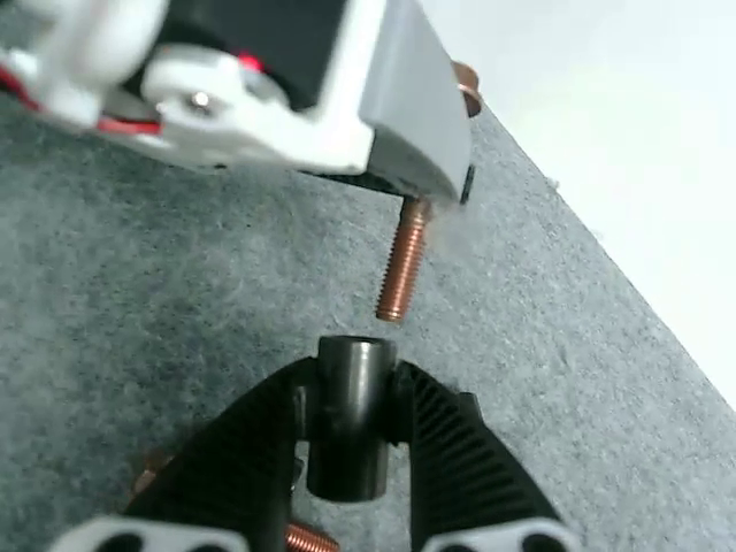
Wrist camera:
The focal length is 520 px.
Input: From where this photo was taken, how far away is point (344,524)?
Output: 190 millimetres from the camera.
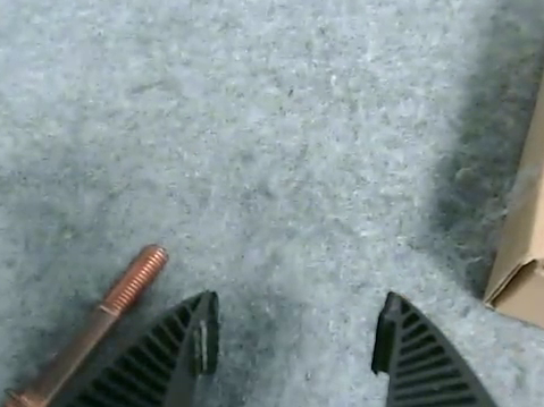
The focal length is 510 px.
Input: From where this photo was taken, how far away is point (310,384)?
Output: 157 millimetres from the camera.
